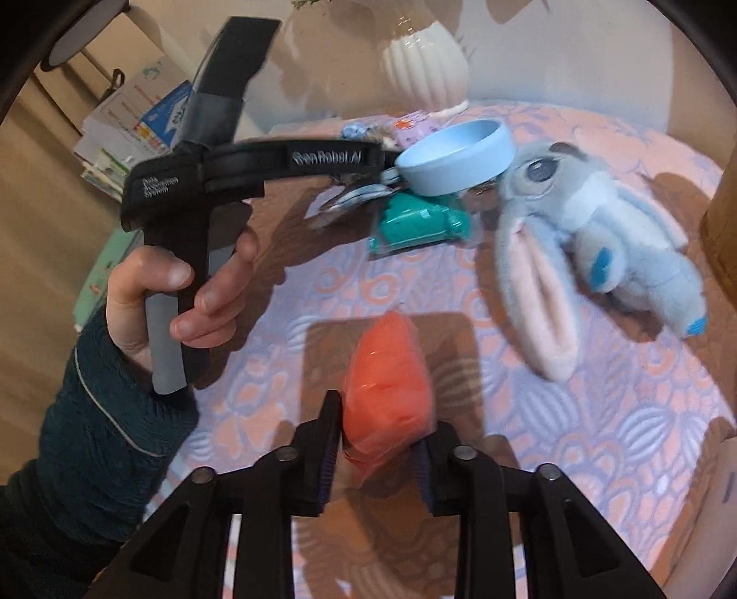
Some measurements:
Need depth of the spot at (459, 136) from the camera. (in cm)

Close to 14.2 centimetres.

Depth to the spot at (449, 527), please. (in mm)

Depth: 96 millimetres.

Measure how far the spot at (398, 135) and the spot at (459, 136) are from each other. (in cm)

About 7.9 centimetres, straight-line.

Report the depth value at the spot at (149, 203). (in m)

0.078 metres.

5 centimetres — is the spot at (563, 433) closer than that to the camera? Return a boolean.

False

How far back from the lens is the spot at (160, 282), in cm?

The depth is 10.5 centimetres.

